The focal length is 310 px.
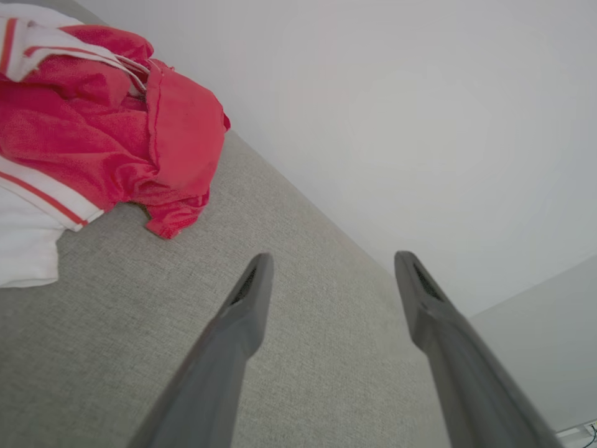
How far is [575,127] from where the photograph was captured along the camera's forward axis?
47.4 cm

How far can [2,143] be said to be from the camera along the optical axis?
18.1 cm

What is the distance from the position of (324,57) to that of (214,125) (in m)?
0.293

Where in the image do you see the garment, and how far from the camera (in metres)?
(64,124), 0.191 metres

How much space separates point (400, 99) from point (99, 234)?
45.9cm

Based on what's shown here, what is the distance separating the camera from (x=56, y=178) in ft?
0.604

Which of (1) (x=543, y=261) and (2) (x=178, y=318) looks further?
(1) (x=543, y=261)

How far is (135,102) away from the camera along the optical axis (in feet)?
0.817

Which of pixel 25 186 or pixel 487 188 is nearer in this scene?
pixel 25 186

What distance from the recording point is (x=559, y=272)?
65.9 centimetres

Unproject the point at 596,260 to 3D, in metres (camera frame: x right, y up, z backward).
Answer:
(0.706, -0.089, -0.638)

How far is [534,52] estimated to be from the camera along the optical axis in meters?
0.420

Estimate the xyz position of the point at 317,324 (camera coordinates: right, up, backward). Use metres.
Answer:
(0.018, -0.093, -0.286)

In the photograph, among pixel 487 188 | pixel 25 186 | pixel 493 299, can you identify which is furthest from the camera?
pixel 493 299

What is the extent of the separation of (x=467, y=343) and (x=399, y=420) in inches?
10.96

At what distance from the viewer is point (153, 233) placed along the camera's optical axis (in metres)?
0.232

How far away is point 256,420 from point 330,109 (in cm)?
45.0

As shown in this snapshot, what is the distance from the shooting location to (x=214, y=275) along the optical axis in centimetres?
24.3
